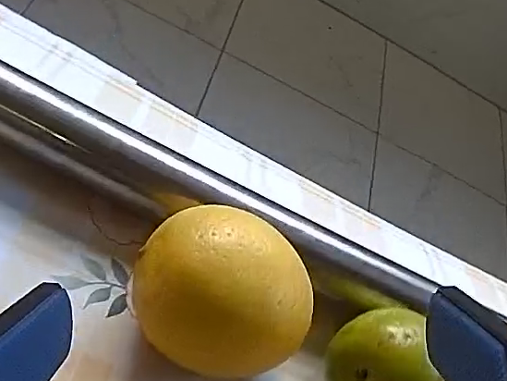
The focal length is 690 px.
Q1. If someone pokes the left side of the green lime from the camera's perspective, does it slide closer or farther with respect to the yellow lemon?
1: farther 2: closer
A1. 1

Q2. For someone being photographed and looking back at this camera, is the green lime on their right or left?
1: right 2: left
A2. 2

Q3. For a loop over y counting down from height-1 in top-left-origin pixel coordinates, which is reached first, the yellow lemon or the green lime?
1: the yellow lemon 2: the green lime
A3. 2

